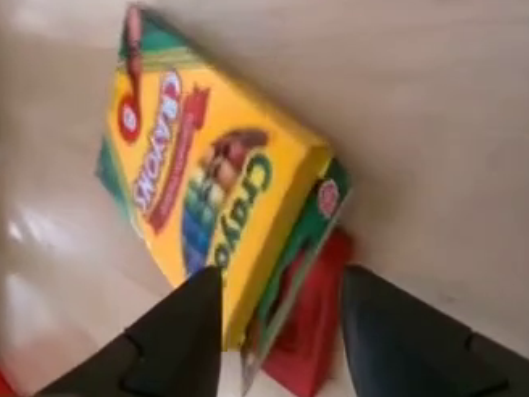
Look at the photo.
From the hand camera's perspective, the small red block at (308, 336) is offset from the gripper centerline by 2.9 centimeters down.
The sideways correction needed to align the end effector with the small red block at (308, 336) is 0.9 centimeters to the right.
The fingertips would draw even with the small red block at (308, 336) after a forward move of 2.5 centimeters.
